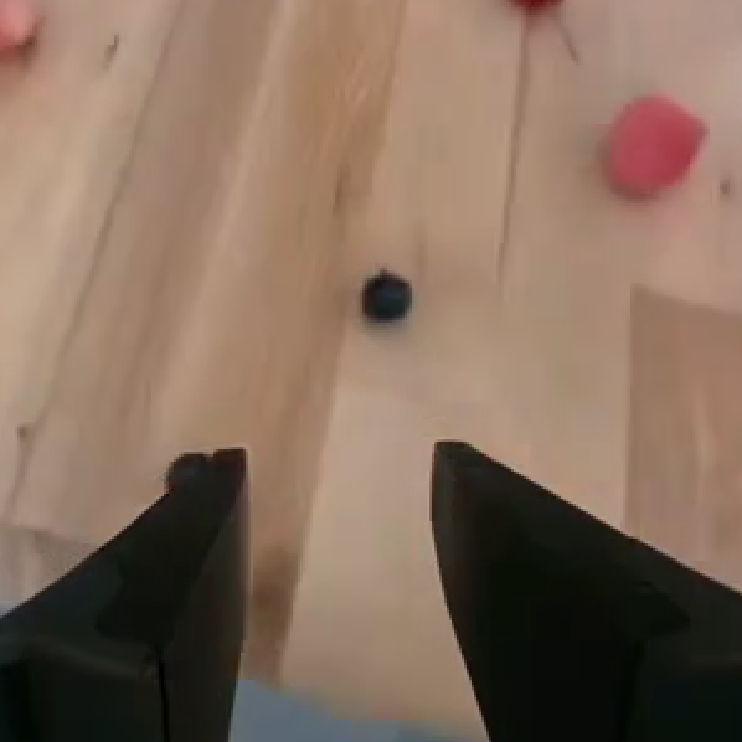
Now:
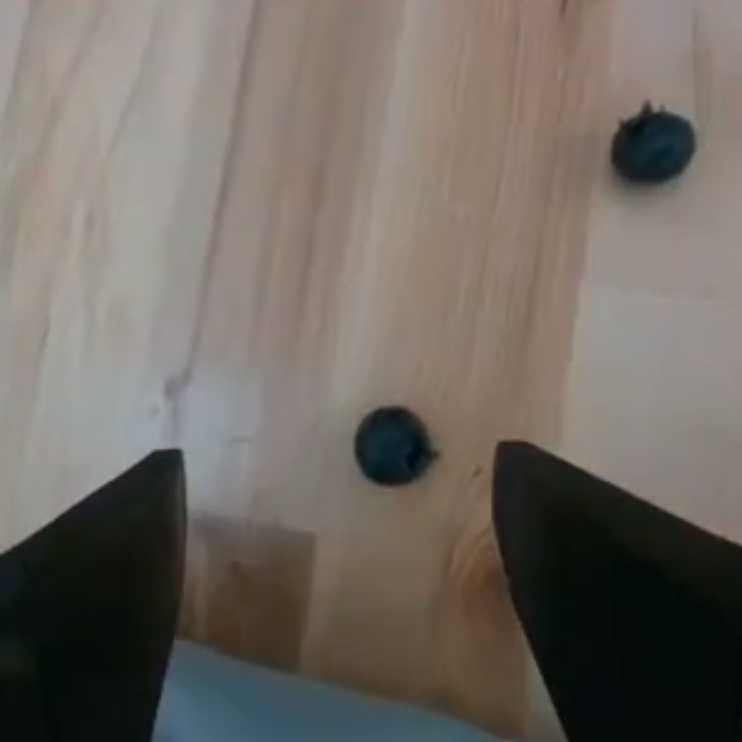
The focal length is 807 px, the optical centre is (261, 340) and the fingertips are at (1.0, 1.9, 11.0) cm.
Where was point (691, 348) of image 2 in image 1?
[406, 433]
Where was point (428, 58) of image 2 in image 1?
[244, 221]
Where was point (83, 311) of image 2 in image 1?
out of view
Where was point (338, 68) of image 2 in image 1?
[180, 220]
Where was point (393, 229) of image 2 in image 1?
[209, 332]
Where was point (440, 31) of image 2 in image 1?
[254, 205]
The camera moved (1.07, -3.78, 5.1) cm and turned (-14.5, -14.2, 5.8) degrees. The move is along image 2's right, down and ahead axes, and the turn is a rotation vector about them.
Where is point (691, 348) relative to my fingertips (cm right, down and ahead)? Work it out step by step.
Same point in image 1: (406, 433)
Lens distortion: small
With the camera's turn undone = (406, 433) rotated by (14.5, 14.2, -5.8) degrees = (628, 199)
Shift in y = 199 - 348 = -149 px
Pixels from centre = 199 - 340 = -141 px
Depth = (focal length · move down - pixels from centre · move ahead) / shift = (807 · (-3.78) - (-141) · 5.1) / (-149) = (-3050.46 - (-719.1)) / (-149) = -2331.36 / (-149) = 15.6 cm
Right of the camera = (x - centre x) · depth / focal length = (691 - 261) · 15.6 / 807 = 8.3 cm
Down from the camera = (y - centre y) · depth / focal length = (348 - 340) · 15.6 / 807 = 0.2 cm
From the fingertips = (right, down, depth) - fingertips = (8.3, 0.2, 15.6) - (1.0, 1.9, 11.0) = (7.3, -1.7, 4.6) cm
Would closing now pinch that exact spot? no
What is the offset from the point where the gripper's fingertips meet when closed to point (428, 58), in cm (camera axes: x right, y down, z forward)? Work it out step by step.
Same point in image 1: (244, 221)
Lens distortion: small
With the camera's turn undone = (244, 221) rotated by (14.5, 14.2, -5.8) degrees = (430, -16)
Shift in y = -16 - 58 = -74 px
Pixels from centre = -16 - 340 = -356 px
Depth = (focal length · move down - pixels from centre · move ahead) / shift = (807 · (-3.78) - (-356) · 5.1) / (-74) = (-3050.46 - (-1815.6)) / (-74) = -1234.86 / (-74) = 16.7 cm
Right of the camera = (x - centre x) · depth / focal length = (428 - 261) · 16.7 / 807 = 3.5 cm
Down from the camera = (y - centre y) · depth / focal length = (58 - 340) · 16.7 / 807 = -5.8 cm
From the fingertips = (right, down, depth) - fingertips = (3.5, -5.8, 16.7) - (1.0, 1.9, 11.0) = (2.5, -7.7, 5.7) cm
Would closing now pinch that exact spot? no
